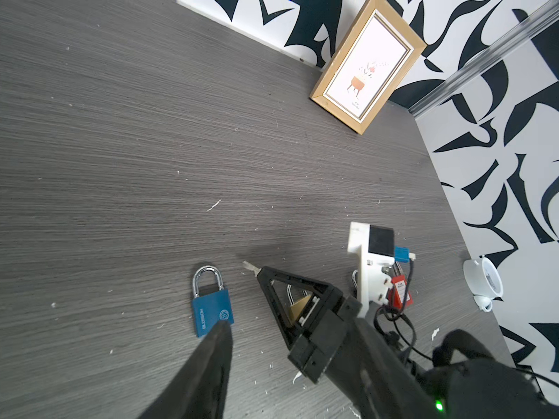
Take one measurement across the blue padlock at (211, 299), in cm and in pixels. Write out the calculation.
Real size ≈ 3.6 cm
Endpoints: (192, 303), (229, 297)
Apparent size = √((229 - 192)² + (303 - 297)²) = 37 px
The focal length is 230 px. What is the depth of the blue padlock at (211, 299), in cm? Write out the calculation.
Depth = focal length · real size / apparent size = 230 · 3.6 / 37 = 22.4 cm
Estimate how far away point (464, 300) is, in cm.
53.0
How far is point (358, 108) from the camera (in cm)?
50.7
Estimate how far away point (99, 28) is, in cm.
29.6
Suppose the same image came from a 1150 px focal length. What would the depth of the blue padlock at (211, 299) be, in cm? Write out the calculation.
Depth = focal length · real size / apparent size = 1150 · 3.6 / 37 = 111.9 cm
